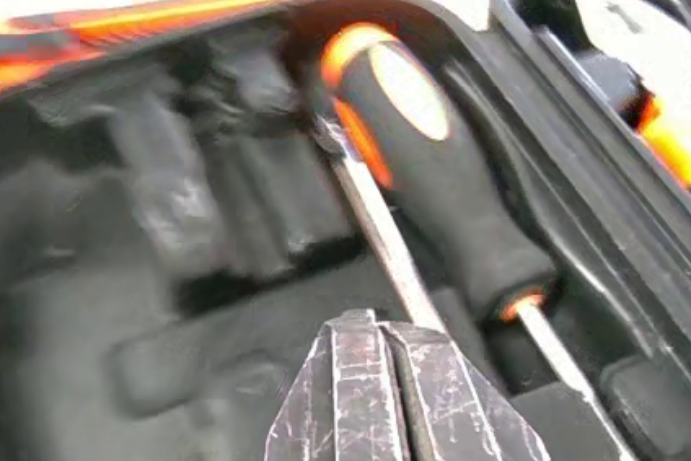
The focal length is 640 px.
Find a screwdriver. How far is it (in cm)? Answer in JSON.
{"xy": [414, 142], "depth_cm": 13.6}
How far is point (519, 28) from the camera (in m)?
0.147
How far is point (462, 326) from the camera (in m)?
0.127
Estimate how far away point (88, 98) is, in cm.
15.1
